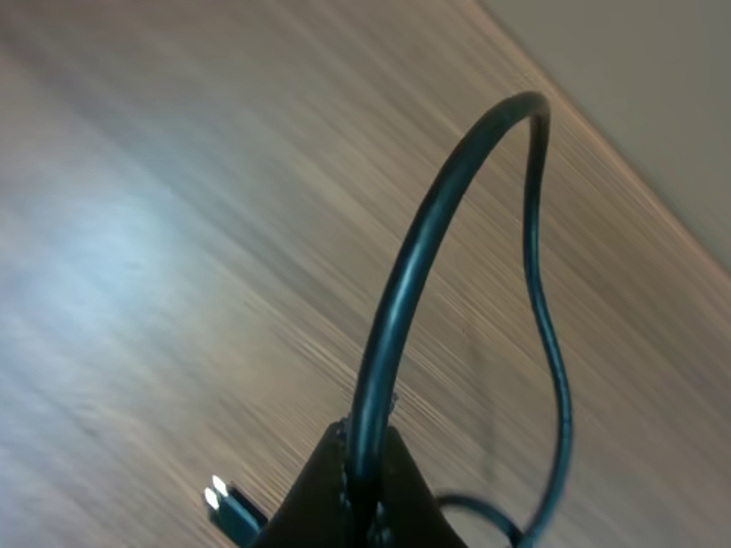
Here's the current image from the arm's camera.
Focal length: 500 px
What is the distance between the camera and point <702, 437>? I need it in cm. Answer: 35.9
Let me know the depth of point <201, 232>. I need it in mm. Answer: 289
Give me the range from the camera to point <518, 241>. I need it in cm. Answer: 34.7
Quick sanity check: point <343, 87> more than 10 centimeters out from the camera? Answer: yep
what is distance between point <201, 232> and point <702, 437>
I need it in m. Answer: 0.380
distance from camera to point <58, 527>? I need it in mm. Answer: 243
